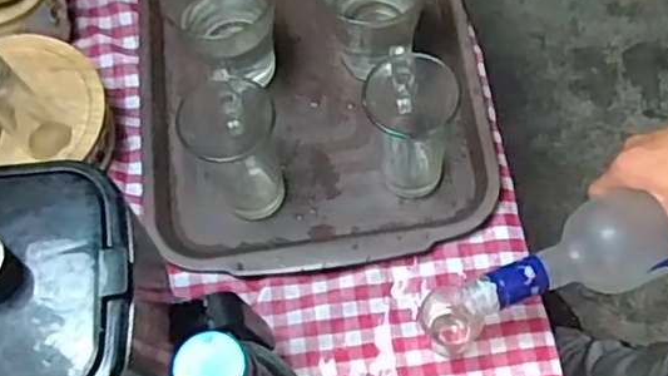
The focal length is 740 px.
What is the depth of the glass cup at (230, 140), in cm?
60.7
